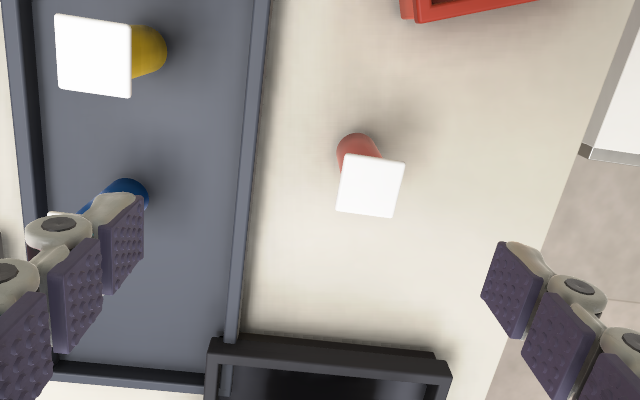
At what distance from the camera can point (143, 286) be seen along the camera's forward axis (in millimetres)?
336

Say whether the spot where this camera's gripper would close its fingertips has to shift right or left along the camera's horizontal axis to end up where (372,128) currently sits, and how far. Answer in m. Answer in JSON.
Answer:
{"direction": "right", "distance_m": 0.035}

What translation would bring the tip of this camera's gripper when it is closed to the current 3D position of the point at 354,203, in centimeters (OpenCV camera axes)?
(1.9, -1.4, 9.8)

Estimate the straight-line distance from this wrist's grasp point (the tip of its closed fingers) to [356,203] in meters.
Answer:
0.10

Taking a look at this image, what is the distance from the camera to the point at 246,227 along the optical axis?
30.5cm

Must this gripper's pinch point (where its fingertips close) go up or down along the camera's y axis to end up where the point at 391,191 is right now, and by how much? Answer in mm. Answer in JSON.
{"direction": "up", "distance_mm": 21}

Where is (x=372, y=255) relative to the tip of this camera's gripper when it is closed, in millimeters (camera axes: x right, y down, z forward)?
(40, 26, 192)

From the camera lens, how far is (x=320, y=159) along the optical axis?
0.31m

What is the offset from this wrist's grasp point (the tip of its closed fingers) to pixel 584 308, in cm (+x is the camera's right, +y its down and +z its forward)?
(7.0, 1.3, -3.1)

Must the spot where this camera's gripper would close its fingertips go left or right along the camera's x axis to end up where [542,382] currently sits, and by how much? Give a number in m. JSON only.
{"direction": "right", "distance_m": 0.059}

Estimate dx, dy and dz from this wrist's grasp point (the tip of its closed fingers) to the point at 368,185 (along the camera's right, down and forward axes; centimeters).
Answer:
(2.6, -2.4, 9.5)

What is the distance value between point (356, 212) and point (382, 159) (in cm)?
3.3

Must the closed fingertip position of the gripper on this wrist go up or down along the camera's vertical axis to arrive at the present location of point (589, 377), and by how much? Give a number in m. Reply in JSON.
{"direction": "down", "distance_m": 0.025}

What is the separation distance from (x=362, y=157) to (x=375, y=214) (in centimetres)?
3.4

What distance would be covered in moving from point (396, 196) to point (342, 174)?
33mm

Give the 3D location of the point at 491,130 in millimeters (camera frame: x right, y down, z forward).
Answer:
(119, -48, 307)

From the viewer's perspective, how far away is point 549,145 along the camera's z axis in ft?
1.03

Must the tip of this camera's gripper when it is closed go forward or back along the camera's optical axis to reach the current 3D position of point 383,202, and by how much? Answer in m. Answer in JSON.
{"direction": "forward", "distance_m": 0.099}

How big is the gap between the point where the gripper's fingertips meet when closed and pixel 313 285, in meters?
0.21

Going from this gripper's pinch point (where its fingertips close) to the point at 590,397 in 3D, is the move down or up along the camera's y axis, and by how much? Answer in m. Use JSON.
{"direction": "down", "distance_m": 0.029}
